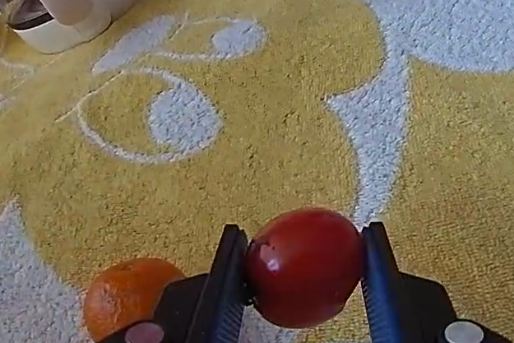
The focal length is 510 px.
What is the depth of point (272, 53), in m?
0.273
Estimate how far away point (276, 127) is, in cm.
23.5
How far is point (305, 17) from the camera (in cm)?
29.1
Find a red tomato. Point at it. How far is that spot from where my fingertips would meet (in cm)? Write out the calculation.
Where the fingertips would meet: at (309, 247), depth ≈ 12.9 cm
Red tomato: at (305, 263), depth ≈ 10.4 cm
Forward = object depth − fingertip depth = 10.4 − 12.9 = -2.5 cm
Right of the fingertips ≈ -0.1 cm
Down from the fingertips ≈ -0.4 cm
Total distance = √(forward² + right² + down²) = √((-2.5)² + (-0.1)² + (-0.4)²) = 2.5 cm
